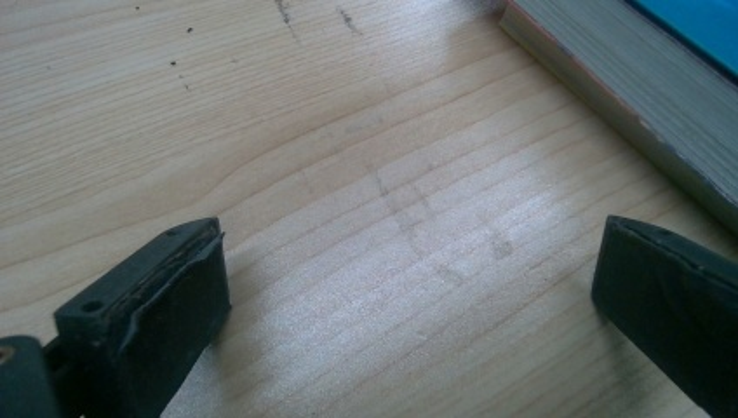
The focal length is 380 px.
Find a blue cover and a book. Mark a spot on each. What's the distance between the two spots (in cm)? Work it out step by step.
Blue cover: pixel (700, 21), depth ≈ 8.9 cm
Book: pixel (651, 87), depth ≈ 10.0 cm
Gap across the image ≈ 1.3 cm
Depth gap = 10.0 − 8.9 = 1.1 cm
Straight-line distance = √(gap across the image² + depth gap²) = √(1.3² + 1.1²) = 1.7 cm
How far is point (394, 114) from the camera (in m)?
0.123
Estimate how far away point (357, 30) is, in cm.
14.1
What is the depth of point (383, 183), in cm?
11.2
